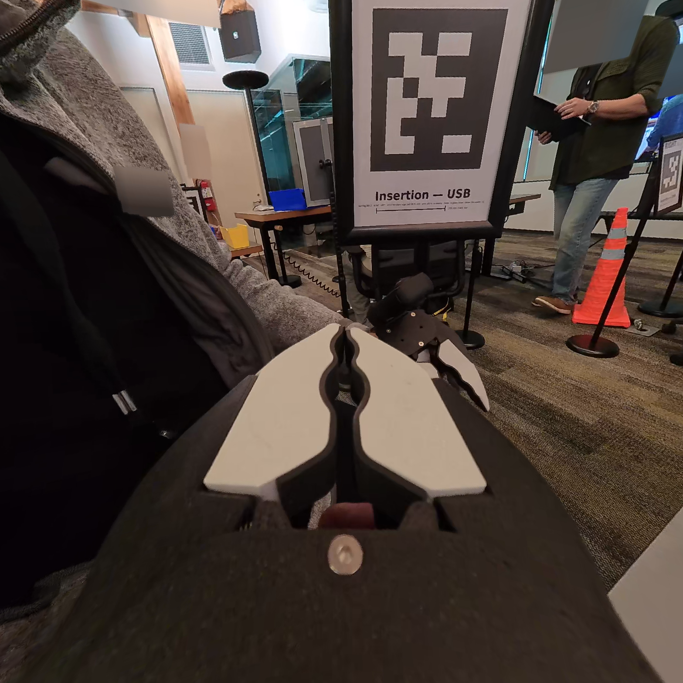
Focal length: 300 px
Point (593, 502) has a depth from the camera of 0.951 m.
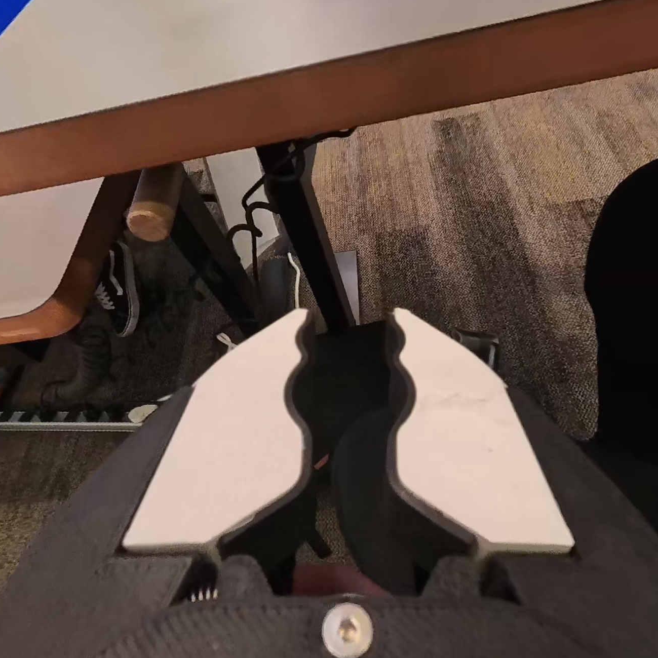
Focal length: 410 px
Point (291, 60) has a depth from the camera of 0.191 m.
